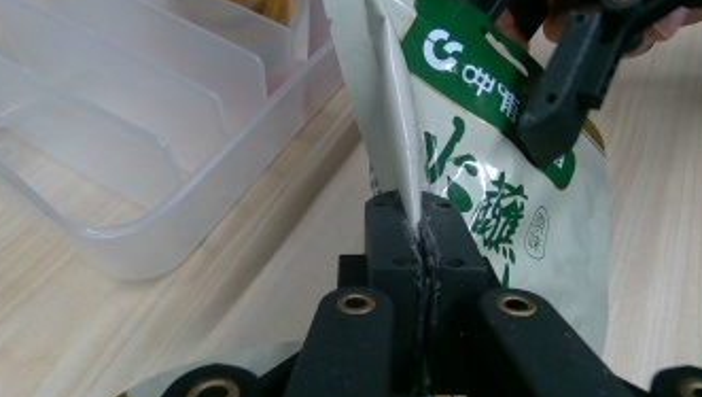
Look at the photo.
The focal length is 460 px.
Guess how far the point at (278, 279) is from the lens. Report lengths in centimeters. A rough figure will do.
20
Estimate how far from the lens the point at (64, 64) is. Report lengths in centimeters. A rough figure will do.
22
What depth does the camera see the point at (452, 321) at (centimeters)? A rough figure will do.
8
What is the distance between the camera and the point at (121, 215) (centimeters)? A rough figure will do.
21
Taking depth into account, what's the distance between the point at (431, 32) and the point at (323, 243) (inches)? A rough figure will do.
5
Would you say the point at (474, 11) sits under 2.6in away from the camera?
No.
